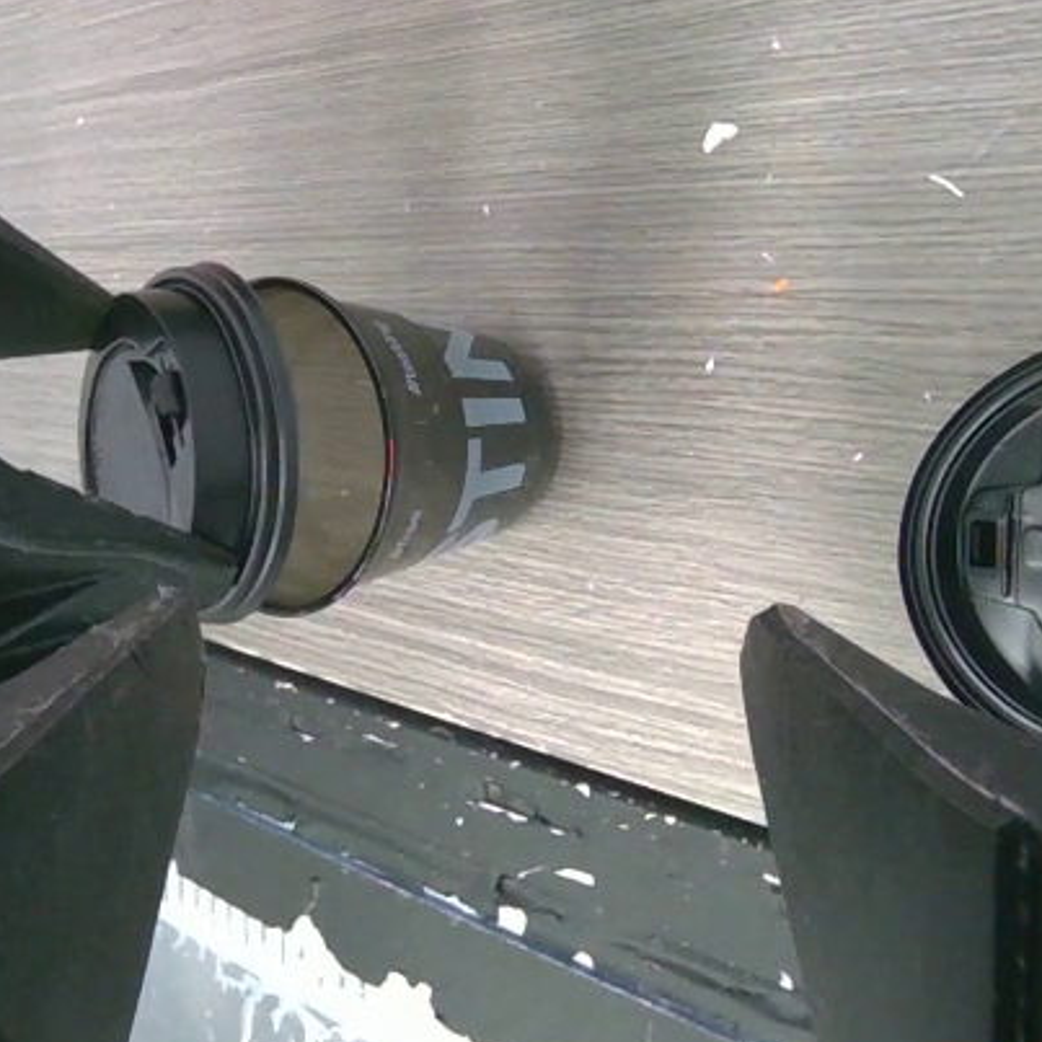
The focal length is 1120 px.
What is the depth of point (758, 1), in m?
0.299
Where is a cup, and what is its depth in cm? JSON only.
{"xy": [327, 430], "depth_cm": 25.9}
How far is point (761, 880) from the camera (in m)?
0.318
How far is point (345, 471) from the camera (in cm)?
26.3
